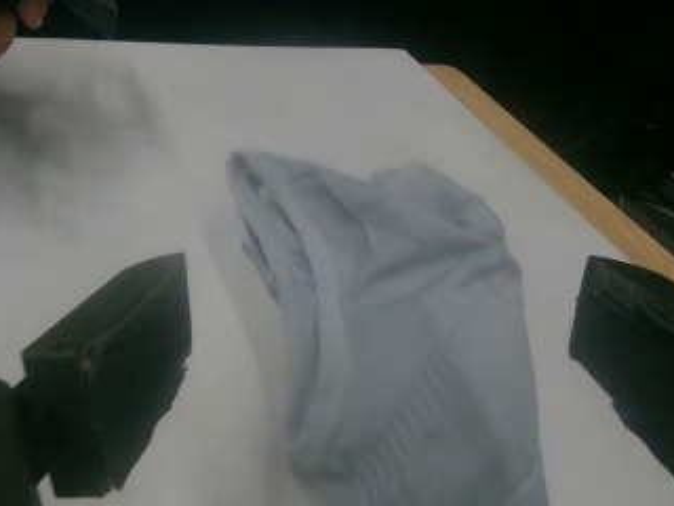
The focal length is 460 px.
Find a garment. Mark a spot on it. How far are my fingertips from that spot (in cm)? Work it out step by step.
Where the fingertips would meet: pixel (370, 279), depth ≈ 11.2 cm
Garment: pixel (386, 266), depth ≈ 25.0 cm
Ahead = object depth − fingertip depth = 25.0 − 11.2 = 13.8 cm
Right of the fingertips ≈ 2.0 cm
Down from the fingertips ≈ 0.1 cm
Straight-line distance = √(ahead² + right² + down²) = √(13.8² + 2.0² + 0.1²) = 13.9 cm
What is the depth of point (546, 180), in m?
0.503
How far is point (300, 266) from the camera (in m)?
0.262
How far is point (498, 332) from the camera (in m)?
0.222
